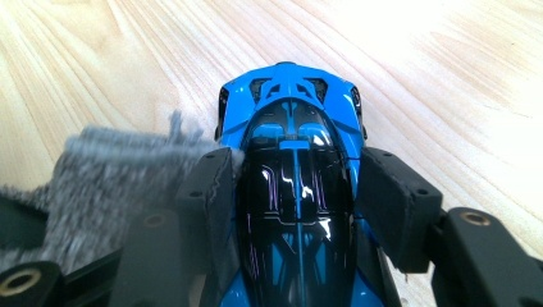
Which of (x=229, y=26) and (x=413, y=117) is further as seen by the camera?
(x=229, y=26)

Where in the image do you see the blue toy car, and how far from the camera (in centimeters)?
[291, 186], 8.5 centimeters

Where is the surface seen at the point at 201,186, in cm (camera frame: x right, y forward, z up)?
(-1.8, 7.1, -0.8)

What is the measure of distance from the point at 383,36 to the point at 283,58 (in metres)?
0.07

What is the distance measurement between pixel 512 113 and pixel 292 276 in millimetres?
161

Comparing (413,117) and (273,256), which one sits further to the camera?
(413,117)

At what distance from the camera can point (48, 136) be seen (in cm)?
14.9

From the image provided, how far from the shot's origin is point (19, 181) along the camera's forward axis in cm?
13.7

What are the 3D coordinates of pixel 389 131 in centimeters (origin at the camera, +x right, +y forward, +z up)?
(6.4, 15.0, 1.2)

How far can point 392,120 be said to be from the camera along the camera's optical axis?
0.501 ft

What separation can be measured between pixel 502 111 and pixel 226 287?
0.17m

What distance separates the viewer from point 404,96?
0.526 feet

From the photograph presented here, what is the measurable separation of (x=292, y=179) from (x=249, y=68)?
107 mm

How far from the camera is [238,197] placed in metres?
0.09

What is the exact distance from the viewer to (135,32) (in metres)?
0.19

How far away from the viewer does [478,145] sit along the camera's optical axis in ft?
0.48

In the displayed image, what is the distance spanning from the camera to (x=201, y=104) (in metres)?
0.16

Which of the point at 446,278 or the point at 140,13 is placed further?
the point at 140,13
